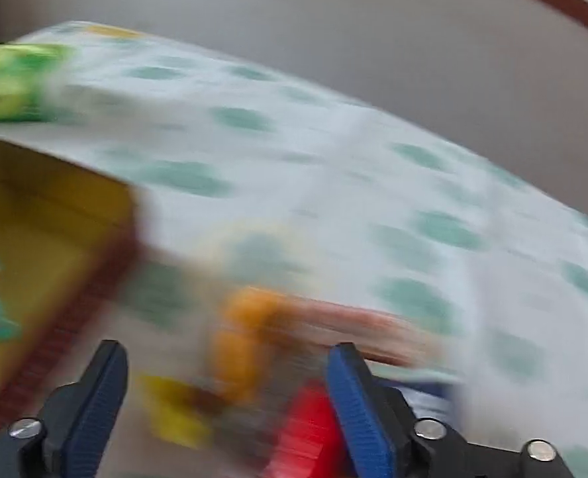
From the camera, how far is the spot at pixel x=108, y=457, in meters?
0.17m.
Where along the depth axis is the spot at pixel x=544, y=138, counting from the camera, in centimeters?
96cm.
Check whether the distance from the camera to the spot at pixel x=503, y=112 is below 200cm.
Yes.
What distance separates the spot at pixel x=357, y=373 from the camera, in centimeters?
10cm.
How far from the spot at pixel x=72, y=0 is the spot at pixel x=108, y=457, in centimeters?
179cm.
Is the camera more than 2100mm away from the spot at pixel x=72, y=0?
No.
